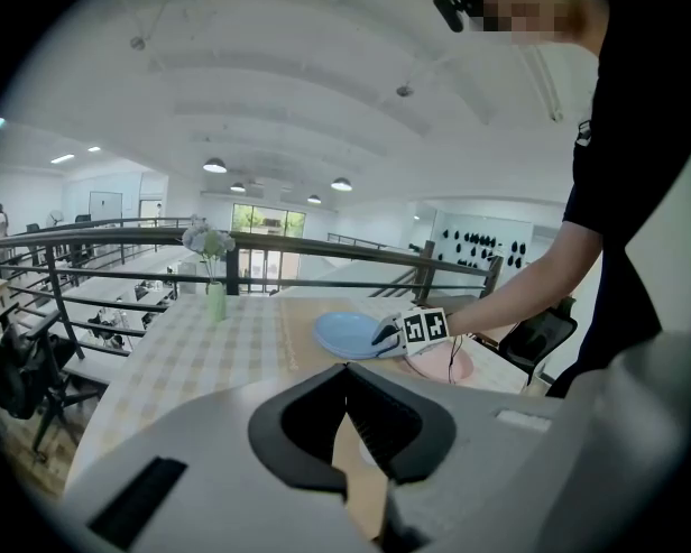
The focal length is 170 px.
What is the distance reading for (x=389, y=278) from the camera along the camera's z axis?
9.647 ft

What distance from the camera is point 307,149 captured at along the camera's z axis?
368.4cm

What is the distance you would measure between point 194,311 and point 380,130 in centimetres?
420.3

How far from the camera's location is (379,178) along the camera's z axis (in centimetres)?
407.5

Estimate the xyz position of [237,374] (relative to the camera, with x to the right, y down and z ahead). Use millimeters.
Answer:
(-244, 220, 314)

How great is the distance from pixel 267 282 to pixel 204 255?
16.85 inches

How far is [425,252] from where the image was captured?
3.355 m

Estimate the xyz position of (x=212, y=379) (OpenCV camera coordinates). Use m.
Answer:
(-0.286, 0.221, 0.276)

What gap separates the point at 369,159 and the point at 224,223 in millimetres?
5076

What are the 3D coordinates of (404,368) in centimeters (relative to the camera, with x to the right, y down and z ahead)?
(16.9, 26.5, 44.0)

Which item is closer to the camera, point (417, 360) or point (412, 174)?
point (417, 360)

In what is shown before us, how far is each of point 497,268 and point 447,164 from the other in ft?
6.904

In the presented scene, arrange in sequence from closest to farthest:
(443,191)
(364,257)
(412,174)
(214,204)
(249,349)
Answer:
(249,349) → (364,257) → (443,191) → (412,174) → (214,204)

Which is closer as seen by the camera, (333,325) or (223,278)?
(333,325)

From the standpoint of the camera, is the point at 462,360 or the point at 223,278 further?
the point at 223,278

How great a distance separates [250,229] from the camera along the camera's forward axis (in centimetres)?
538.2

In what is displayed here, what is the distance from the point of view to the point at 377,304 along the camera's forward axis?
89.5 cm

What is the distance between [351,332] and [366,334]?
5.1cm

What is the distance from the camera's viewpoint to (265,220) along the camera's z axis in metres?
5.362

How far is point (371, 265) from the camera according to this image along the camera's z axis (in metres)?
2.756

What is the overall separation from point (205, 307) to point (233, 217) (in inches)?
238.02

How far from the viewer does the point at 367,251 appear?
98.2cm

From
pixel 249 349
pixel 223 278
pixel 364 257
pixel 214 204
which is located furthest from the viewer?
pixel 214 204
